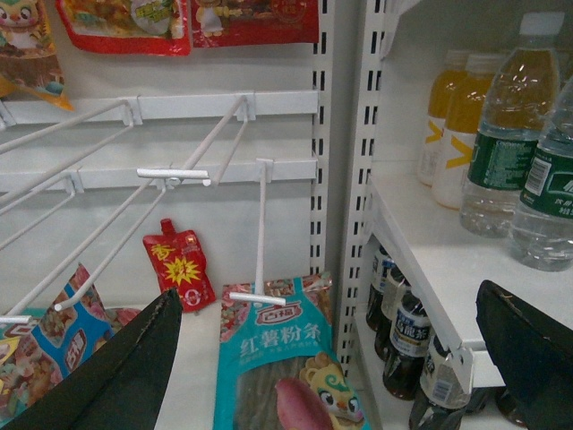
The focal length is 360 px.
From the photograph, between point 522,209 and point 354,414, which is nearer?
point 522,209

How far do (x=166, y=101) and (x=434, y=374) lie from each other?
18.86 inches

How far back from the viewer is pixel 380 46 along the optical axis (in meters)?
0.486

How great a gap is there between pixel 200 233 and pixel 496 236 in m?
0.435

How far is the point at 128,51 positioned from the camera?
425mm

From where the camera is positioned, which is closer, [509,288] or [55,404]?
[55,404]

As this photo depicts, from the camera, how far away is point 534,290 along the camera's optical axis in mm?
333

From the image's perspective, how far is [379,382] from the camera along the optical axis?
0.587 meters

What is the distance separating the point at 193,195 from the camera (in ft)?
1.855

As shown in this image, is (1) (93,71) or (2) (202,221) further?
(2) (202,221)

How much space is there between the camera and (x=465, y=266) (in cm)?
36.7

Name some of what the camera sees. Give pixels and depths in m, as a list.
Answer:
- teal snack packet (286, 359): 0.503 m
- red sachet (180, 270): 0.618 m

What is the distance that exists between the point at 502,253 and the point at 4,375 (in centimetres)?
48.0

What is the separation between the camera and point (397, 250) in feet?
1.474

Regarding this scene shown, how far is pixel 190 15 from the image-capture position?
41.2 cm

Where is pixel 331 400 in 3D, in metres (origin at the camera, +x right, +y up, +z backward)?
(0.044, -0.223, -0.453)

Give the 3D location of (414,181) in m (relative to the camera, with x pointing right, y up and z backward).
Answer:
(0.181, 0.066, -0.554)

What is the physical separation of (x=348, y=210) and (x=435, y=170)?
17.3 centimetres
